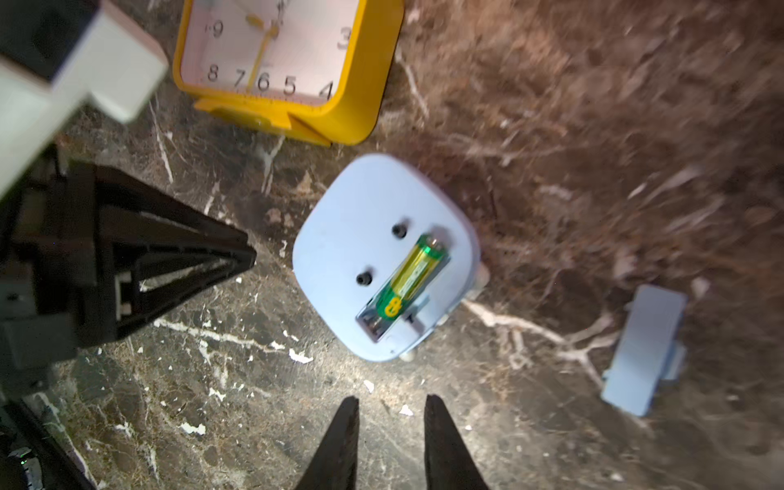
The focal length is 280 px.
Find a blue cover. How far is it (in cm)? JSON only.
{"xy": [644, 351], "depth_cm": 13.3}
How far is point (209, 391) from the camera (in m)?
0.238
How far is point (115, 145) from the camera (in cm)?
28.7
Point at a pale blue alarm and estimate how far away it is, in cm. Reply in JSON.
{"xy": [373, 253], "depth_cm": 14.4}
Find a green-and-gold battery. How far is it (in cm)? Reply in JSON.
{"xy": [407, 279], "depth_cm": 13.4}
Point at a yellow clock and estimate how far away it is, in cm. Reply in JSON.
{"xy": [359, 85], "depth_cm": 15.8}
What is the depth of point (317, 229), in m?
0.156
